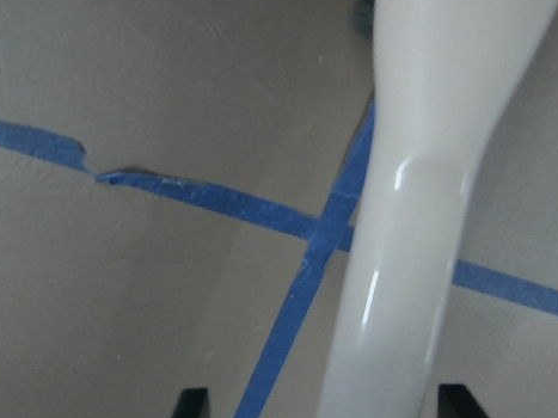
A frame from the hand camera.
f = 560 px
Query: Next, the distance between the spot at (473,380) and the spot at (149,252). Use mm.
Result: 134 millimeters
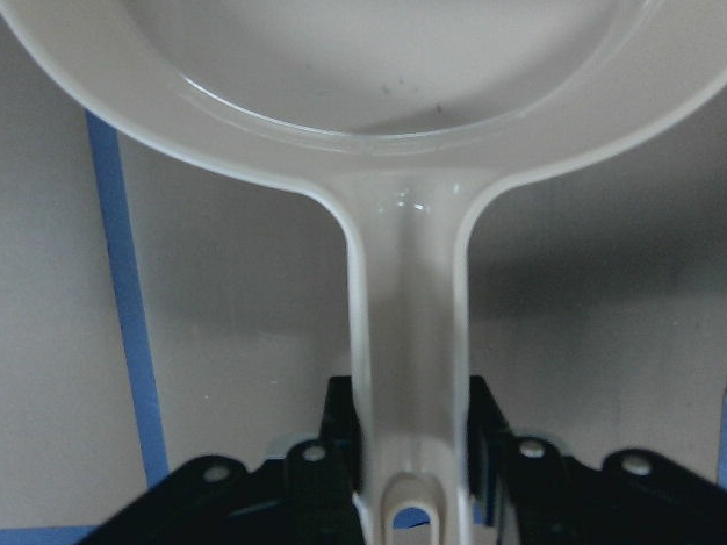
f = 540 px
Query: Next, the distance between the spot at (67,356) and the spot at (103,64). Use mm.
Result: 116 millimeters
